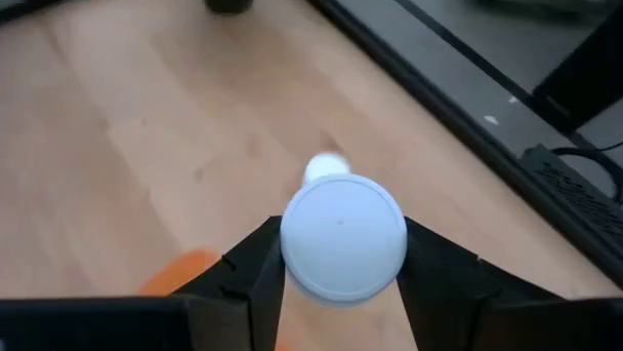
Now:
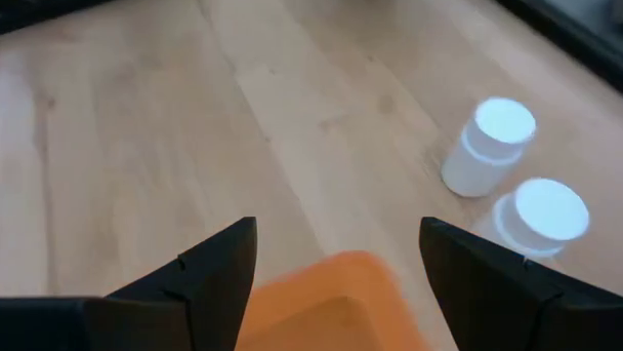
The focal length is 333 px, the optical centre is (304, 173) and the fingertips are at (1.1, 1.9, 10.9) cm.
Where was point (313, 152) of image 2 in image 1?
[190, 198]
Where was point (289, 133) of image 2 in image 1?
[166, 183]
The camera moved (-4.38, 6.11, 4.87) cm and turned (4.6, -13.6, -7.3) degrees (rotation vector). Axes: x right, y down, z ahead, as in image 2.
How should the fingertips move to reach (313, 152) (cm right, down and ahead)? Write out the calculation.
Match in image 1: (190, 198)
Lens distortion: small
With the camera's turn undone = (190, 198) rotated by (-4.6, 13.6, 7.3) degrees = (269, 214)
Shift in y = 214 - 152 = 62 px
Pixels from centre = 214 - 173 = 41 px
Depth = (focal length · move down - pixels from centre · move ahead) / shift = (333 · 6.11 - 41 · 4.87) / 62 = (2034.63 - 199.67) / 62 = 1834.96 / 62 = 29.6 cm
Right of the camera = (x - centre x) · depth / focal length = (313 - 304) · 29.6 / 333 = 0.8 cm
Down from the camera = (y - centre y) · depth / focal length = (152 - 173) · 29.6 / 333 = -1.9 cm
From the fingertips = (right, down, depth) - fingertips = (0.8, -1.9, 29.6) - (1.1, 1.9, 10.9) = (-0.3, -3.8, 18.7) cm
Would the fingertips close on that exact spot? no
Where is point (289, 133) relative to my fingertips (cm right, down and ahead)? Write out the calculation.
Match in image 1: (166, 183)
Lens distortion: small
With the camera's turn undone = (166, 183) rotated by (-4.6, 13.6, 7.3) degrees = (250, 197)
Shift in y = 197 - 133 = 64 px
Pixels from centre = 197 - 173 = 24 px
Depth = (focal length · move down - pixels from centre · move ahead) / shift = (333 · 6.11 - 24 · 4.87) / 64 = (2034.63 - 116.88) / 64 = 1917.75 / 64 = 30.0 cm
Right of the camera = (x - centre x) · depth / focal length = (289 - 304) · 30.0 / 333 = -1.4 cm
Down from the camera = (y - centre y) · depth / focal length = (133 - 173) · 30.0 / 333 = -3.6 cm
From the fingertips = (right, down, depth) - fingertips = (-1.4, -3.6, 30.0) - (1.1, 1.9, 10.9) = (-2.5, -5.5, 19.1) cm
Would the fingertips close on that exact spot? no
